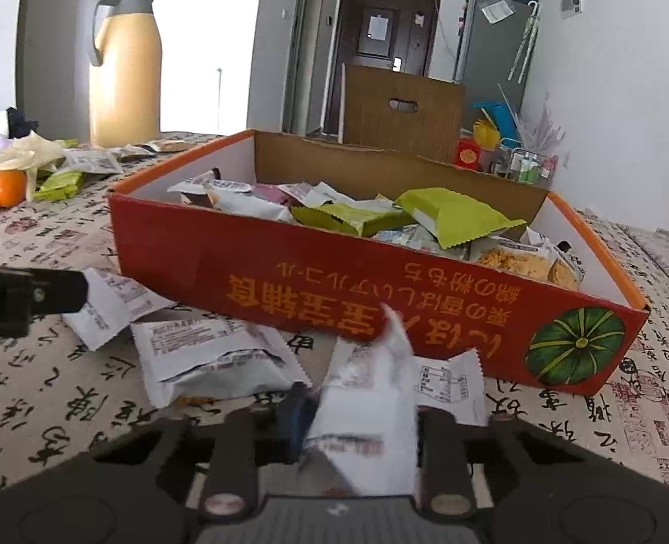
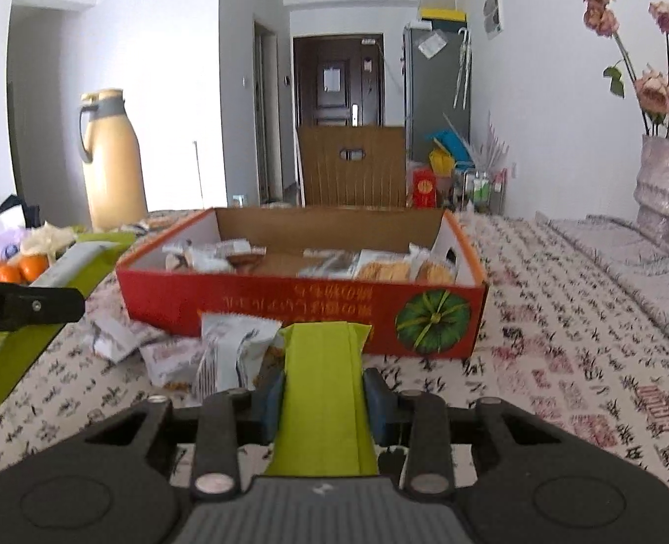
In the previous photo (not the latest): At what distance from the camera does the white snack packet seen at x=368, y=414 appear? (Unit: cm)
From the lens, the white snack packet seen at x=368, y=414 is about 9.5 cm away.

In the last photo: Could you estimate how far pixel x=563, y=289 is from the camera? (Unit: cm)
Pixel x=563, y=289 is at a depth of 40.6 cm.

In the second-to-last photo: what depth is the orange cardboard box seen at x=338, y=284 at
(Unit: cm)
Along the camera's viewing axis, the orange cardboard box seen at x=338, y=284 is 19.5 cm out.

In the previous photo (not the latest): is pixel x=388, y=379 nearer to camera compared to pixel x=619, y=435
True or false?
True

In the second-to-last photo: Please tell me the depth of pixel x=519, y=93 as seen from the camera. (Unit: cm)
Seen from the camera, pixel x=519, y=93 lies at a depth of 252.8 cm.

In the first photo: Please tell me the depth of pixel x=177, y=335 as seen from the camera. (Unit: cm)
Relative to the camera, pixel x=177, y=335 sits at a depth of 18.3 cm.

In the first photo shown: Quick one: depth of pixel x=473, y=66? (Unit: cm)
Judging by eye, pixel x=473, y=66 is 253.4 cm from the camera.

